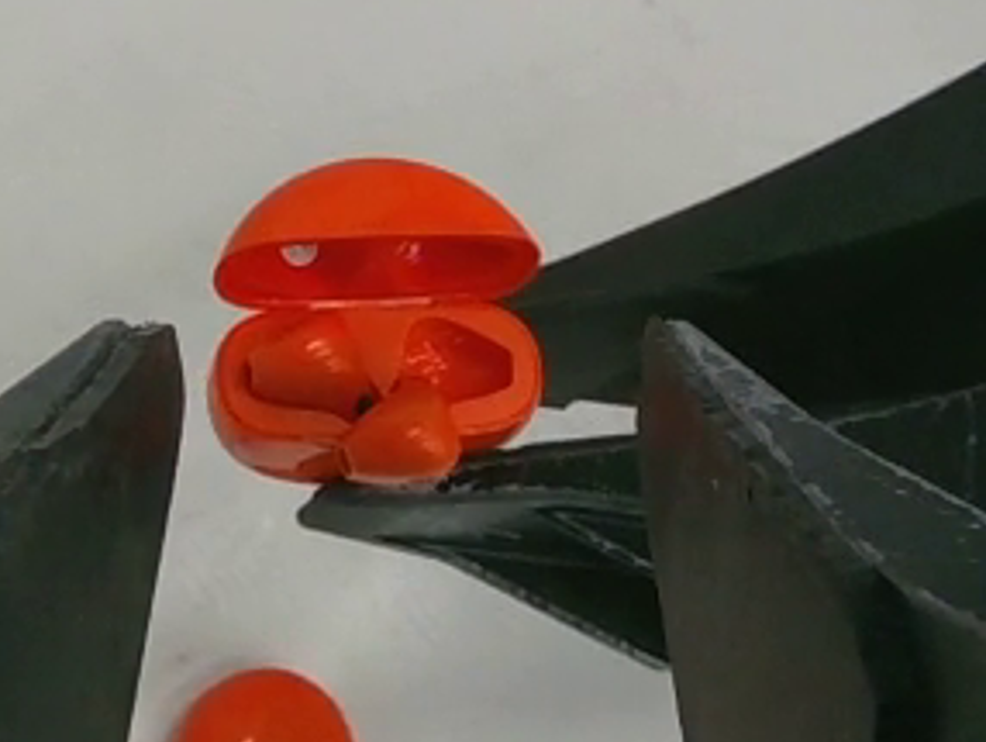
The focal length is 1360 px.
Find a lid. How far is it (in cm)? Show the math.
Pixel: (349, 232)
Opposite edges: (231, 235), (523, 226)
Apparent span = √((523 − 231)² + (235 − 226)²) = 292 px
Actual span ≈ 4.2 cm
Distance = focal length × actual span ÷ apparent span = 1360 × 4.2 ÷ 292 = 19.6 cm
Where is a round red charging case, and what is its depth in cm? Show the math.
Pixel: (380, 364)
Opposite edges: (375, 160), (375, 481)
Apparent span = 481 − 160 = 321 px
Actual span ≈ 4.5 cm
Distance = focal length × actual span ÷ apparent span = 1360 × 4.5 ÷ 321 = 19.1 cm
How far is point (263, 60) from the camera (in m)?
0.482
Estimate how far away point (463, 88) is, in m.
0.505
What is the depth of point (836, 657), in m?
0.078
